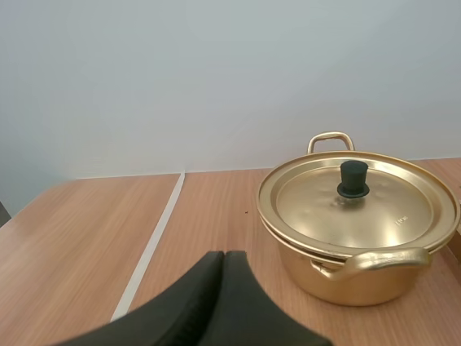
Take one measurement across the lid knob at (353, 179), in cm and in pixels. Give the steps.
True size ≈ 3.2 cm
Endpoints: (353, 160), (353, 197)
Size in pixels = 197 − 160 = 37 px
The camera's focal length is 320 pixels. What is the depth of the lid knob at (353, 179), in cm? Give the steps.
Depth = focal length × true size / size in pixels = 320 × 3.2 / 37 = 27.7 cm
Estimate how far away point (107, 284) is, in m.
0.307
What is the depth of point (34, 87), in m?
0.436
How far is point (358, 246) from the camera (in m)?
0.229
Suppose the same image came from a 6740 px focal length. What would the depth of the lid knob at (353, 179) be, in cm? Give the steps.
Depth = focal length × true size / size in pixels = 6740 × 3.2 / 37 = 582.9 cm
